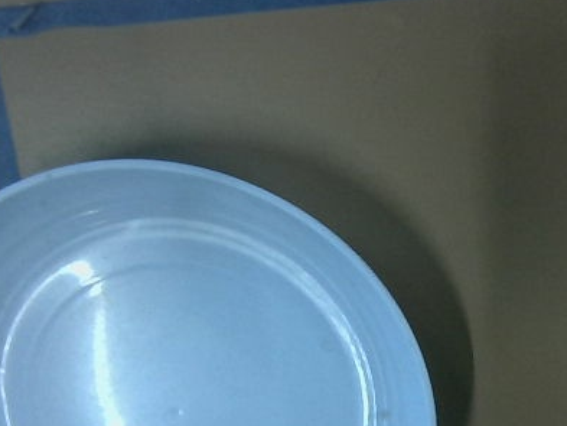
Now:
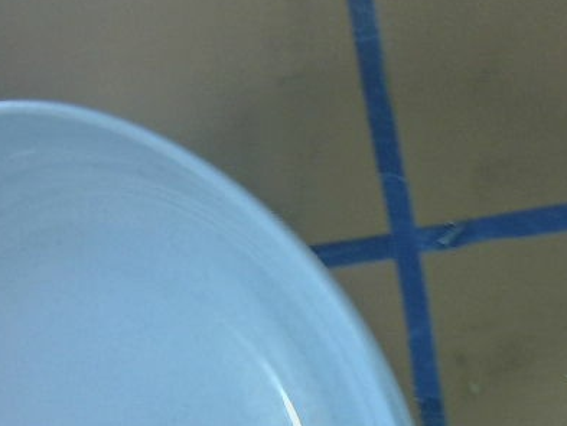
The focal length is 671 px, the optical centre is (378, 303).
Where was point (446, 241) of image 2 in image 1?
[20, 27]
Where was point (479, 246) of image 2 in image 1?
[56, 34]
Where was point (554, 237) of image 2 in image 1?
[136, 29]
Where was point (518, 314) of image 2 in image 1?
[103, 115]
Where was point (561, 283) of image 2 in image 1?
[146, 83]
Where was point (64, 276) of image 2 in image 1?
out of view
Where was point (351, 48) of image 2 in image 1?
out of view
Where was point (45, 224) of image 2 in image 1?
out of view
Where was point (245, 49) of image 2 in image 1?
out of view
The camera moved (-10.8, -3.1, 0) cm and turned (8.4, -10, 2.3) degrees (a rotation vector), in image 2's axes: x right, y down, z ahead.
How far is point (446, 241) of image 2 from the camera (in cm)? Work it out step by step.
Same point in image 1: (20, 27)
Lens distortion: small
Corrected for the turn = (20, 27) rotated by (-8.4, 10, -2.3) degrees = (163, 162)
Disparity in x = 163 − 446 = -283 px
Pixels from centre = 163 − 378 = -215 px
Depth = (focal length × move right − pixels from centre × move ahead) / disparity = (671 × (-10.8) − (-215) × 0) / (-283) = (-7246.8 − 0) / (-283) = -7246.8 / (-283) = 25.6 cm
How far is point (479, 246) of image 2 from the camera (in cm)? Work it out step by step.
Same point in image 1: (56, 34)
Lens distortion: small
Corrected for the turn = (56, 34) rotated by (-8.4, 10, -2.3) degrees = (193, 165)
Disparity in x = 193 − 479 = -286 px
Pixels from centre = 193 − 378 = -185 px
Depth = (focal length × move right − pixels from centre × move ahead) / disparity = (671 × (-10.8) − (-185) × 0) / (-286) = (-7246.8 − 0) / (-286) = -7246.8 / (-286) = 25.3 cm
